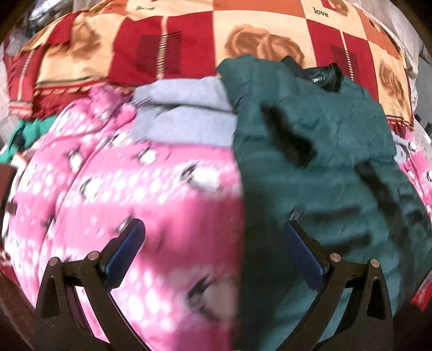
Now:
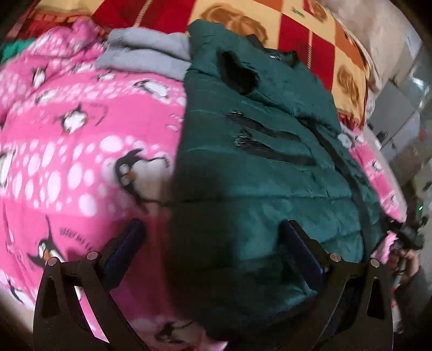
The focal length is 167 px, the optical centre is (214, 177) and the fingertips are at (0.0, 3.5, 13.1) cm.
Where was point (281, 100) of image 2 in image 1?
[339, 157]
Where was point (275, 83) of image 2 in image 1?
[329, 131]
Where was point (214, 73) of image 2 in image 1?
[262, 134]
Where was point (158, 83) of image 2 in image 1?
[206, 167]
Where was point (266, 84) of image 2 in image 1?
[322, 145]
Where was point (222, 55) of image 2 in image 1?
[268, 112]
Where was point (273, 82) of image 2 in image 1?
[327, 133]
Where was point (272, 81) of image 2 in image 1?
[326, 131]
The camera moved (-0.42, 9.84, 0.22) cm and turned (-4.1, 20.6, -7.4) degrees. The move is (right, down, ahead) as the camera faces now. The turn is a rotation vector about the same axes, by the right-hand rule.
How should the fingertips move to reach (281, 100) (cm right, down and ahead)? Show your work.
In image 1: (339, 157)
Lens distortion: too large to triangulate
Depth by eye ≈ 23.7 cm
Right of the camera ≈ 11.1 cm
Down from the camera ≈ -12.5 cm
From the fingertips = (right, down, depth) − fingertips = (11.1, -12.5, 23.7) − (0.0, 3.5, 13.1) = (11.1, -16.0, 10.6) cm
Is that point where the fingertips would close? no
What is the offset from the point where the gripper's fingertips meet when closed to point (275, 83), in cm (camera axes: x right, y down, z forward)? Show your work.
In image 1: (329, 131)
Lens distortion: too large to triangulate
Depth by eye ≈ 24.1 cm
Right of the camera ≈ 10.7 cm
Down from the camera ≈ -16.1 cm
From the fingertips = (right, down, depth) − fingertips = (10.7, -16.1, 24.1) − (0.0, 3.5, 13.1) = (10.7, -19.6, 11.0) cm
Is that point where the fingertips would close? no
